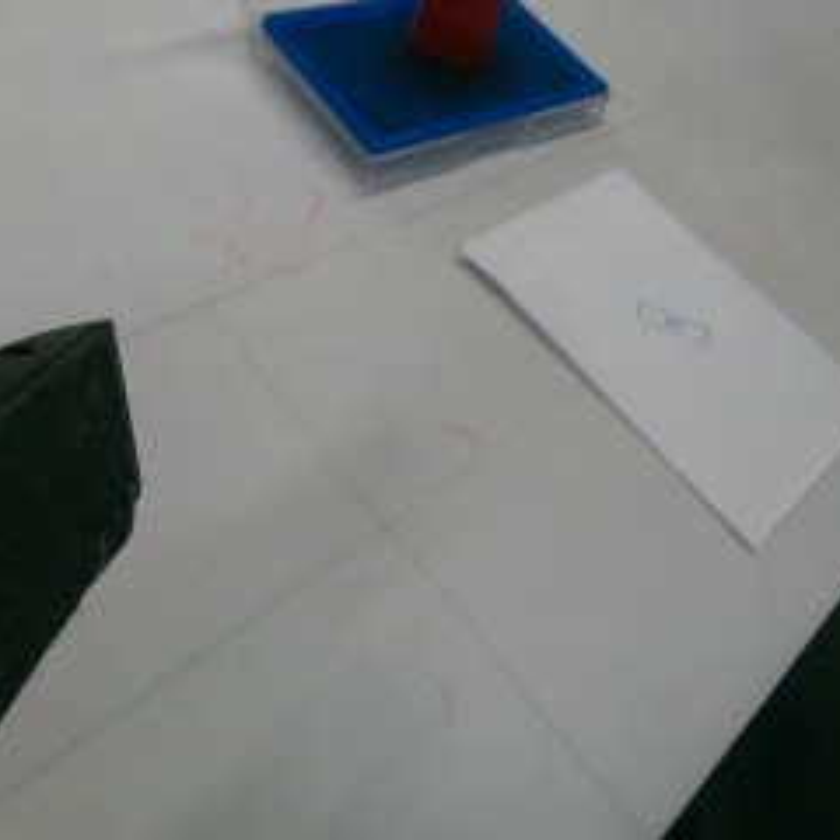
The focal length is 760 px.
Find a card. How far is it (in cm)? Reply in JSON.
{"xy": [666, 344], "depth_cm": 28.7}
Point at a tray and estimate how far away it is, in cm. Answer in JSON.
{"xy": [414, 89], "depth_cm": 30.5}
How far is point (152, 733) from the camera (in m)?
0.172
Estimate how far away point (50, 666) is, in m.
0.174
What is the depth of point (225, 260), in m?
0.251
